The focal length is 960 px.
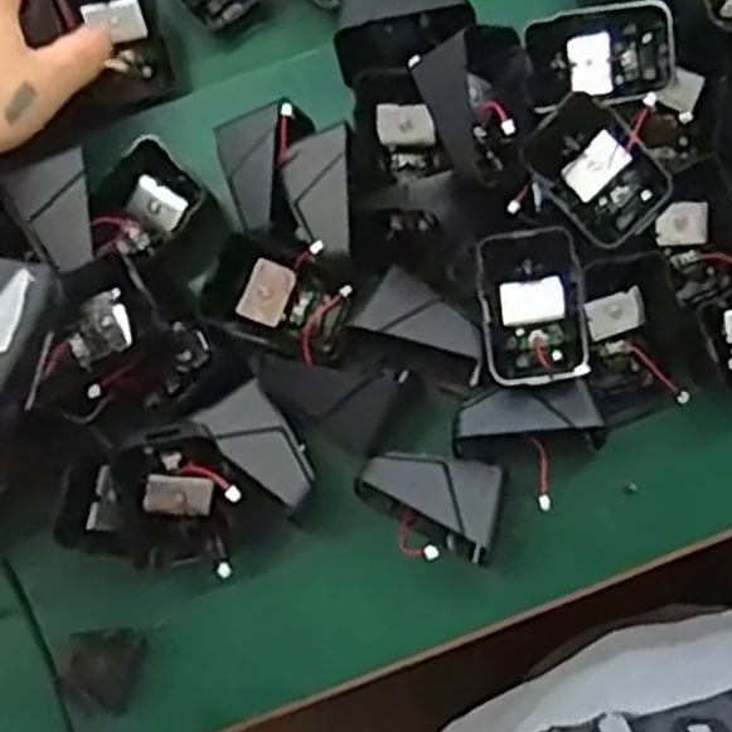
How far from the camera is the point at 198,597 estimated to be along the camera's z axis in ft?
1.532

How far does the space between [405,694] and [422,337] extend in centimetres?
20.9

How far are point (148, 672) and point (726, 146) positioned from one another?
0.368 meters

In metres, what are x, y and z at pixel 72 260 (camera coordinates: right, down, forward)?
(-0.131, -0.049, 0.447)

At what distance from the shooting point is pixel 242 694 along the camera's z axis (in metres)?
0.457

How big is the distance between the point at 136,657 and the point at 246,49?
0.306 m

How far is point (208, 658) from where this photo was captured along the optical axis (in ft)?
1.511

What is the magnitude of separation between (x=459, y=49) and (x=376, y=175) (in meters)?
0.087

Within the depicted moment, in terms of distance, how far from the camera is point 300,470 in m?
0.431

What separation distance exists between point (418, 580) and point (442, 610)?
0.018m

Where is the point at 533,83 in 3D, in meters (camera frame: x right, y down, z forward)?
(0.081, -0.135, 0.444)

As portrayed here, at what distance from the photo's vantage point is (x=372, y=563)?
46.1 centimetres

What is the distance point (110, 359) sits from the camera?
437 mm

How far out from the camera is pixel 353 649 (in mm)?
462

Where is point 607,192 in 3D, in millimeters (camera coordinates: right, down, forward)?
(109, -78, 417)

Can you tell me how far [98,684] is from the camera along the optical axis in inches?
17.95

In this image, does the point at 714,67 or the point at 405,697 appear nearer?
the point at 714,67

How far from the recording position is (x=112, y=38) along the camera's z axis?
491mm

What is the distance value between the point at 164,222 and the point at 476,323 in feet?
0.526

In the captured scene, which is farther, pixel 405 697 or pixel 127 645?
pixel 405 697
